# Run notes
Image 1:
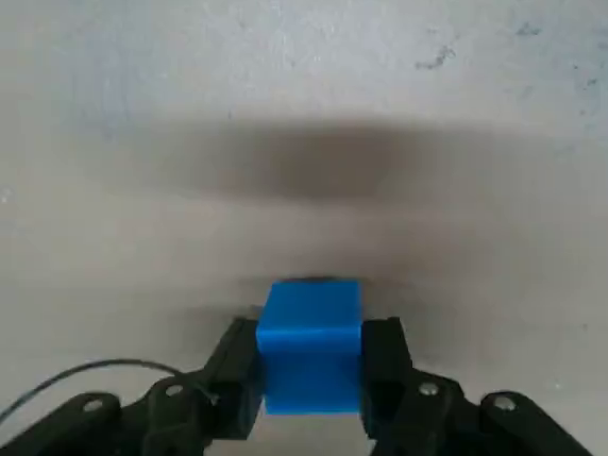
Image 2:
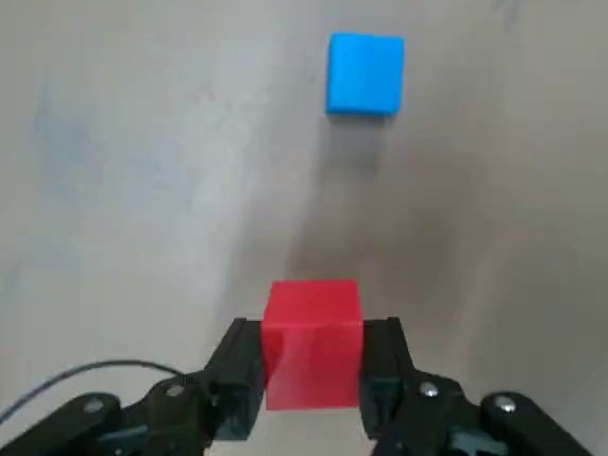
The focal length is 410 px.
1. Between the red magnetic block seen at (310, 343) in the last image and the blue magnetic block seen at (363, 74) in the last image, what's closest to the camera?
The red magnetic block
